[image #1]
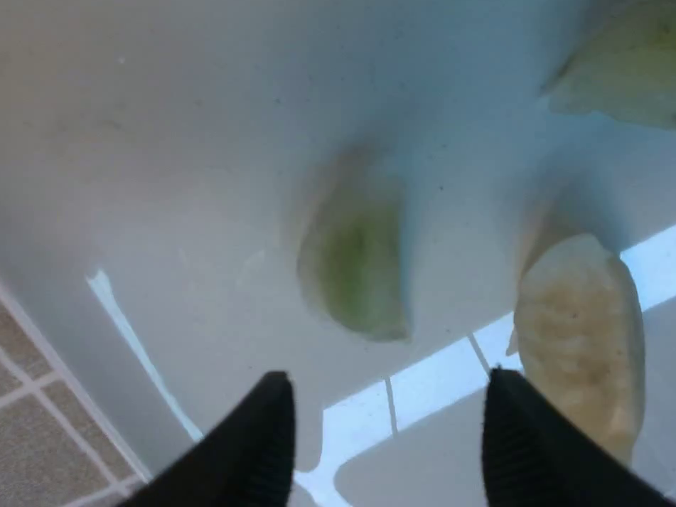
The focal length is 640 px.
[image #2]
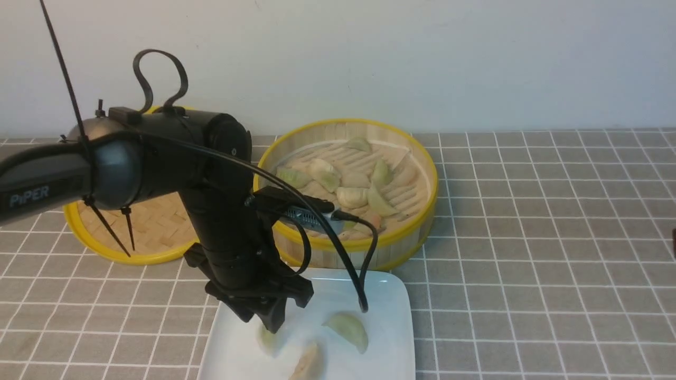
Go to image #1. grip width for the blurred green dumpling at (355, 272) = 25mm
